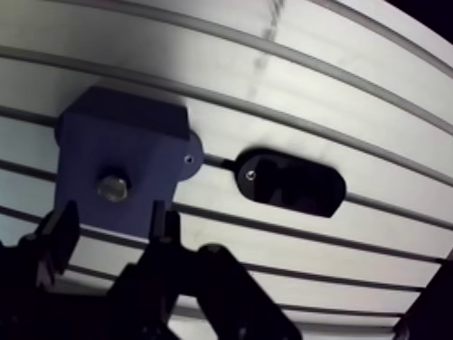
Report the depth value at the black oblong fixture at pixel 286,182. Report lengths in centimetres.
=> 27.0
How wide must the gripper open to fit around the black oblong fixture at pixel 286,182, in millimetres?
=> 42
